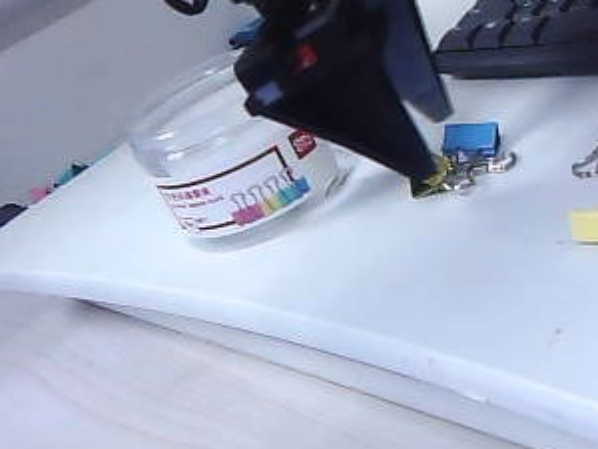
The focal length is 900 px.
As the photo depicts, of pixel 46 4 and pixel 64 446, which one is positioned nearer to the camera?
pixel 64 446

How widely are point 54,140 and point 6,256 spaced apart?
32.5cm

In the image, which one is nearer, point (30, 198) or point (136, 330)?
point (136, 330)

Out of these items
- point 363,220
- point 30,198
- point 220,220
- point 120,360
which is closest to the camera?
point 363,220

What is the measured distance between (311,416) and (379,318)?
0.089m

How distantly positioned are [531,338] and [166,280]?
0.223 meters

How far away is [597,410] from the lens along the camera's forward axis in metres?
0.252

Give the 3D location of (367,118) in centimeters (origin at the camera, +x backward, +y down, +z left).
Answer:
(-36.1, -4.2, -2.7)

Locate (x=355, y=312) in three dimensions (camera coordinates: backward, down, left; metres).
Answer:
(-0.357, 0.035, -0.022)

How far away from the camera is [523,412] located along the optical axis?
280mm

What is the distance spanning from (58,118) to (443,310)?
65.6cm

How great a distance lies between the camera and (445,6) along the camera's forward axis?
65.4cm

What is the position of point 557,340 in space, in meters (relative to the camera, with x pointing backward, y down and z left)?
(-0.285, 0.037, -0.083)

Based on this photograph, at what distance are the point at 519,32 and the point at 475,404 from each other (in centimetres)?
23.9

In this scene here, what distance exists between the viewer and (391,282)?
36.3cm

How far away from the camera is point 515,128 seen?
43.1cm

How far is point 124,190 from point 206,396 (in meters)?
0.194

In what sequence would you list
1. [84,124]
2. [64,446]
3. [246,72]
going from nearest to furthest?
[246,72]
[64,446]
[84,124]

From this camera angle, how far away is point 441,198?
0.403 meters

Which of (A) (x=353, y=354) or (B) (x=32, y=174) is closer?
(A) (x=353, y=354)

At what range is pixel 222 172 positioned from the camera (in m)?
0.436

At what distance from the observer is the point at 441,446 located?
0.355 m

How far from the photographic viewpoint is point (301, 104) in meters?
0.353
